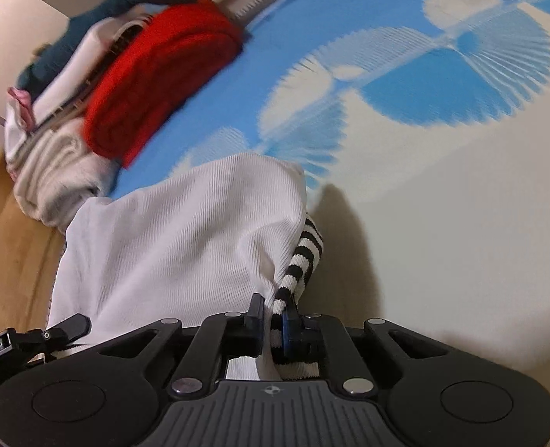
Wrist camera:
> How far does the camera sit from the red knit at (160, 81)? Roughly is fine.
Roughly 68 centimetres
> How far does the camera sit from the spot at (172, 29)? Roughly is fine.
Roughly 60 centimetres
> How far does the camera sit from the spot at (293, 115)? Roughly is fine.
Roughly 37 centimetres
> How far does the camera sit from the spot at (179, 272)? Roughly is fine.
Roughly 17 centimetres
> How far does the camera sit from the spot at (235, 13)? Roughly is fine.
Roughly 96 centimetres
